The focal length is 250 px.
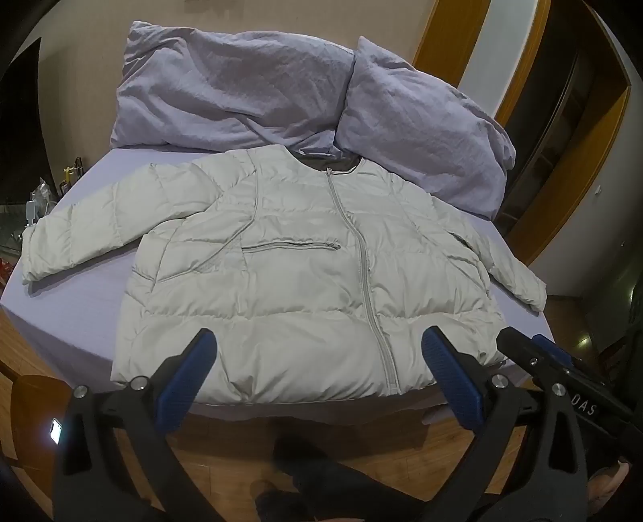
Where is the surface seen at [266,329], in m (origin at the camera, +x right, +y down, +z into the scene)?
(-0.054, 0.067, 0.236)

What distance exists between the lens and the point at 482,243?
1.463 feet

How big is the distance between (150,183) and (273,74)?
35.2 centimetres

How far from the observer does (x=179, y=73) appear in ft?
1.239

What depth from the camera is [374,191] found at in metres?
0.518

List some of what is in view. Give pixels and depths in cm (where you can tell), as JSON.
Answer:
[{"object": "puffer jacket", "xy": [306, 273], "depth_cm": 28.6}, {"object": "bed", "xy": [76, 317]}, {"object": "sleeve", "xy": [76, 237]}]

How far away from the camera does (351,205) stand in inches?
17.69

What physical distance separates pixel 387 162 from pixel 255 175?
0.333 meters

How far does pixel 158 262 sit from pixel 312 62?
518mm

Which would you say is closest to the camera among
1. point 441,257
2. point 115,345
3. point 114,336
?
point 115,345

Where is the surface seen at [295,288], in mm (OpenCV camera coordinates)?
(-28, 30, 275)

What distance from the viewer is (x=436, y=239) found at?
1.377 feet

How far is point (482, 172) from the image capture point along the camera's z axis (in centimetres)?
57.1

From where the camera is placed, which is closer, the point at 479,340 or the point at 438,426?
the point at 479,340

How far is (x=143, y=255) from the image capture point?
25.3 centimetres

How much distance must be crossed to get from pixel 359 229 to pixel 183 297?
0.870 ft

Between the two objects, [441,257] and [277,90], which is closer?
[441,257]

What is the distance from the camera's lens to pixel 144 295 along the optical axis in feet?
0.752
